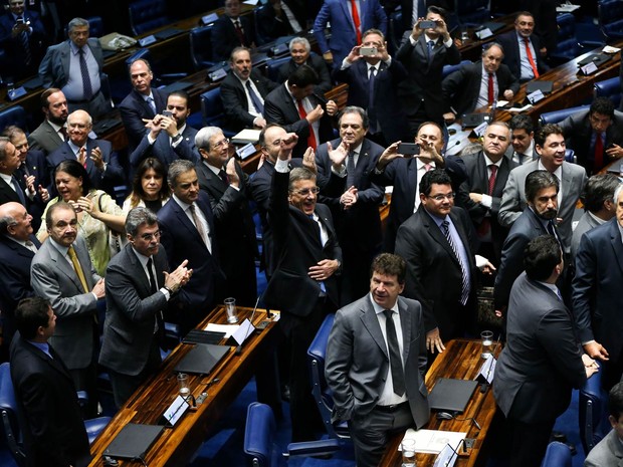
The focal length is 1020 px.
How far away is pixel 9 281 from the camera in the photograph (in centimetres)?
591

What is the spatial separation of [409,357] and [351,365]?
283 mm

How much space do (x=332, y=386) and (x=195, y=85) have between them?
216 inches

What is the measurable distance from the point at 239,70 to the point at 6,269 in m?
3.41

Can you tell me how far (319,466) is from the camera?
5805mm

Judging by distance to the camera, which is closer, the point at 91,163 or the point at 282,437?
the point at 282,437

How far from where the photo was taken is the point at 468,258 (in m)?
5.86

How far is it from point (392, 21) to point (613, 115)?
169 inches

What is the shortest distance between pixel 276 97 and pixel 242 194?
5.77 ft

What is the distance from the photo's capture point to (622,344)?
18.1 ft

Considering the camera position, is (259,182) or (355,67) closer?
(259,182)

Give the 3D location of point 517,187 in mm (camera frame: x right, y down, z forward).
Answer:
(1309, -293, 6465)

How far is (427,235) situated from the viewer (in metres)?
5.68

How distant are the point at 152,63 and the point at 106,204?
4833 millimetres

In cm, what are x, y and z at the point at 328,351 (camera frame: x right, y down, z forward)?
(8, 57, 490)

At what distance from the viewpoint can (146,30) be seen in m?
12.0

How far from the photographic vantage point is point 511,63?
31.8ft

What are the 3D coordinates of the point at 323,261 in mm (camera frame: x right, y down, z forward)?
(67, 162, 5883)

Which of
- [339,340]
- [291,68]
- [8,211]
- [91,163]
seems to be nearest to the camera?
[339,340]

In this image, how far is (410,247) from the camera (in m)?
5.68

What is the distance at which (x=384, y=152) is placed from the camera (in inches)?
258

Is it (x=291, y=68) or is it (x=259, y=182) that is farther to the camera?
(x=291, y=68)

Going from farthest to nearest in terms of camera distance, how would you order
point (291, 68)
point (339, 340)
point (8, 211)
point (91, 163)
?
point (291, 68) → point (91, 163) → point (8, 211) → point (339, 340)
